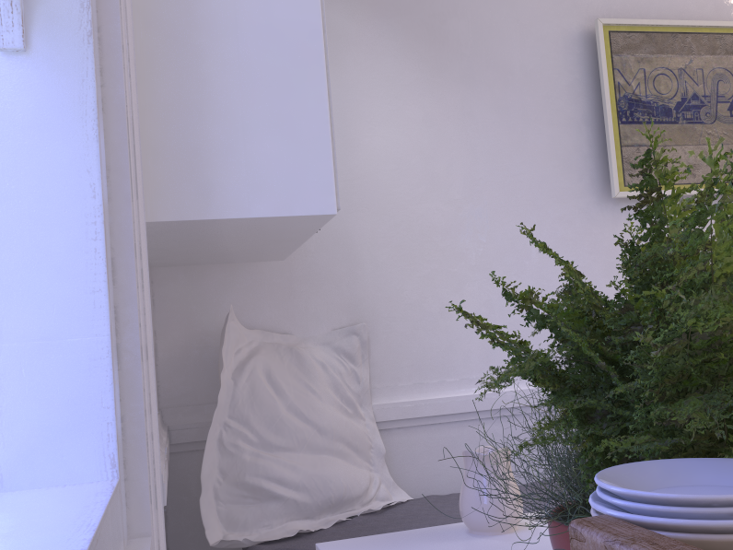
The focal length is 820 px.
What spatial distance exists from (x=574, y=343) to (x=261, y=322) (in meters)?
1.81

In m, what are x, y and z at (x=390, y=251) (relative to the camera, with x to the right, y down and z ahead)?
(0.08, -0.08, 2.64)

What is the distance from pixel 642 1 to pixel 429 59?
859 millimetres

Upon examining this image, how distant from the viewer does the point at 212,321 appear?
250 centimetres

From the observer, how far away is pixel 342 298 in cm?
259

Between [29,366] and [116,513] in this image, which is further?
[29,366]

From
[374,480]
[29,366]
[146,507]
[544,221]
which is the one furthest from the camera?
[544,221]

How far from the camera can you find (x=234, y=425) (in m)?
2.24

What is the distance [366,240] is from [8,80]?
4.96 ft

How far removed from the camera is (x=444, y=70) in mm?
2747

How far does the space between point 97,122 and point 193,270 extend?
1.27m

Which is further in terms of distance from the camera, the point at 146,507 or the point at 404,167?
the point at 404,167

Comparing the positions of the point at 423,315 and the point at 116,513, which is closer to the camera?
the point at 116,513

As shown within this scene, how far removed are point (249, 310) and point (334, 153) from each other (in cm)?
97

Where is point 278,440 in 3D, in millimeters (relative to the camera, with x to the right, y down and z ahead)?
(-242, 457, 2252)

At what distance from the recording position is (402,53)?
2.72 m

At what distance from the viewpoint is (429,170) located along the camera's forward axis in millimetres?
2702

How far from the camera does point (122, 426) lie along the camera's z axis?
51.6 inches

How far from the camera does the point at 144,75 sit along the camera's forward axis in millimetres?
1582

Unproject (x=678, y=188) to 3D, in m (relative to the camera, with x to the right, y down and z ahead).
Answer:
(0.26, -0.07, 0.68)

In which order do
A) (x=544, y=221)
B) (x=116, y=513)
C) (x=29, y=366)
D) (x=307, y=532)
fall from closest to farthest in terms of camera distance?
(x=116, y=513) < (x=29, y=366) < (x=307, y=532) < (x=544, y=221)

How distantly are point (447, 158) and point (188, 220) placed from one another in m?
1.33

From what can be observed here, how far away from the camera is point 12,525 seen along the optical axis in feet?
2.99
